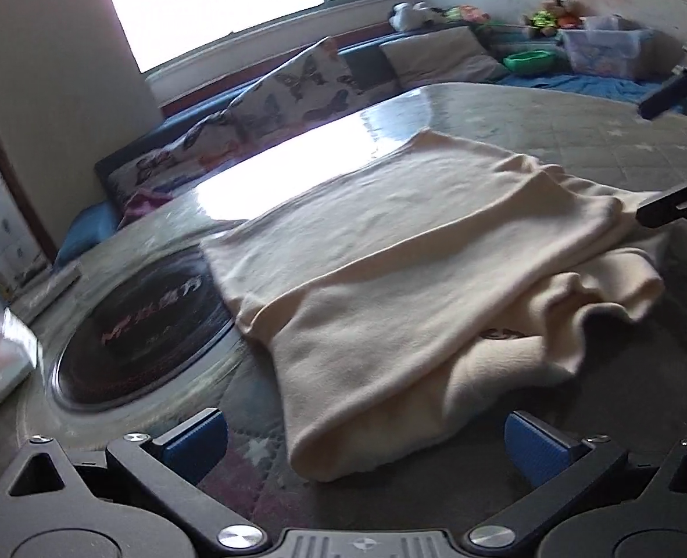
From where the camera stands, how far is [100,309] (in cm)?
41.1

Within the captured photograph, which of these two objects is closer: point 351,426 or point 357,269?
point 351,426

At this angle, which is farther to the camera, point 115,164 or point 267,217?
point 115,164

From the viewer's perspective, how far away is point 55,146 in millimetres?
1633

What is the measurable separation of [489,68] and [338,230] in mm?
2117

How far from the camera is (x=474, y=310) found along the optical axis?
196mm

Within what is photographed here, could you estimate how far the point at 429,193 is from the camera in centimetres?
35.4

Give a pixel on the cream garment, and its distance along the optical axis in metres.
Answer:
(411, 272), 0.249 metres

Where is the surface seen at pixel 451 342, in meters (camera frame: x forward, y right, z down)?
(0.186, 0.048, 0.028)

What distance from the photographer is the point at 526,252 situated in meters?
0.228

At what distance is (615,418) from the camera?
0.146 meters

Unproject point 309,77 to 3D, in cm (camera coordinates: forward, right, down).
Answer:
(187.0, -16.7, -94.6)

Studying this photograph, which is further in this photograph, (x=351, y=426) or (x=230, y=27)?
(x=230, y=27)

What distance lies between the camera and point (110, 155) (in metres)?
1.710

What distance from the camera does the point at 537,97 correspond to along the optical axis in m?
0.540

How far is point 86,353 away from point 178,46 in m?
2.672

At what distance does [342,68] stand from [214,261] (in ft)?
6.078

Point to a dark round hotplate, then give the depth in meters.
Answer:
[150,330], 0.338 meters

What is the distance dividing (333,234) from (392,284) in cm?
11.5
